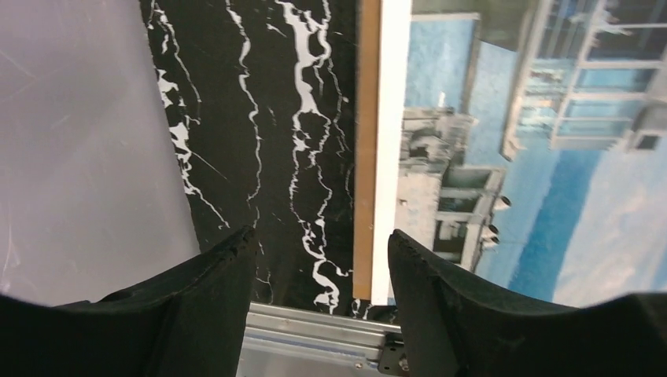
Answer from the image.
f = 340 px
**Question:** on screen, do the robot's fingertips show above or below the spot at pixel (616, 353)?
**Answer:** Above.

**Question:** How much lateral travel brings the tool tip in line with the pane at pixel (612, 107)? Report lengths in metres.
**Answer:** Right: 0.156 m.

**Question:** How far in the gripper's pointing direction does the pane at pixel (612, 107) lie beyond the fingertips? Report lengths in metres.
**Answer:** 0.069 m.

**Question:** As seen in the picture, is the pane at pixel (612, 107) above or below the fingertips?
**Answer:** Above.

